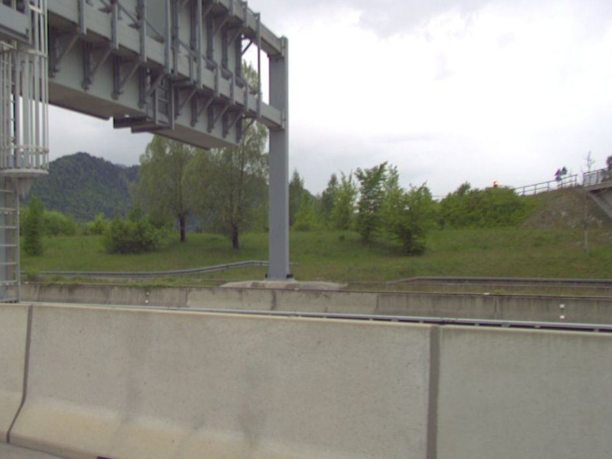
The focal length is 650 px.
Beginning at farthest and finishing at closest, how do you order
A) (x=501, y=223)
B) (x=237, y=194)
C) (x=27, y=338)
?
(x=501, y=223) → (x=237, y=194) → (x=27, y=338)

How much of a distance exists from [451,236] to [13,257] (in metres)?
50.9

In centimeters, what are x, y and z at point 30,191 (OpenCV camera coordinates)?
(-438, -61, 990)

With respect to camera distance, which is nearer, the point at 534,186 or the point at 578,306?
the point at 578,306

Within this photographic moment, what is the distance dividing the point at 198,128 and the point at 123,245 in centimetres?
3777

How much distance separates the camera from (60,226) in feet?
239

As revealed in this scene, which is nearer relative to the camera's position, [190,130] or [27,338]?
[27,338]

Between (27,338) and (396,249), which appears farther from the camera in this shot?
(396,249)

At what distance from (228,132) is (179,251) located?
118 ft

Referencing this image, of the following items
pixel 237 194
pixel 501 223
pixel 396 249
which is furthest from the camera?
pixel 501 223

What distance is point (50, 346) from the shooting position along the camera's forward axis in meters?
5.17

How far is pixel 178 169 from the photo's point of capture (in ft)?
183

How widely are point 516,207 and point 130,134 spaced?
173 ft

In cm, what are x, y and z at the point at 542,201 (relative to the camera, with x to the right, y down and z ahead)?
(2143, -238, 6599)

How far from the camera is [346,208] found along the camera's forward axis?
6442cm

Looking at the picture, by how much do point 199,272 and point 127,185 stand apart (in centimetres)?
1985

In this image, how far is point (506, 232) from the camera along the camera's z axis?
190 feet

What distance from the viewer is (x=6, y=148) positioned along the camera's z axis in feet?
30.2

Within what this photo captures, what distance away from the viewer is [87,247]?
2349 inches

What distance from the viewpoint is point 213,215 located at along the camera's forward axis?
54.2 m

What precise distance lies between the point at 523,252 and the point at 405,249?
8338 millimetres

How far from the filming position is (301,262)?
49.1 metres

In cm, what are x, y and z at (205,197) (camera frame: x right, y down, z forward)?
(-792, -245, 5071)
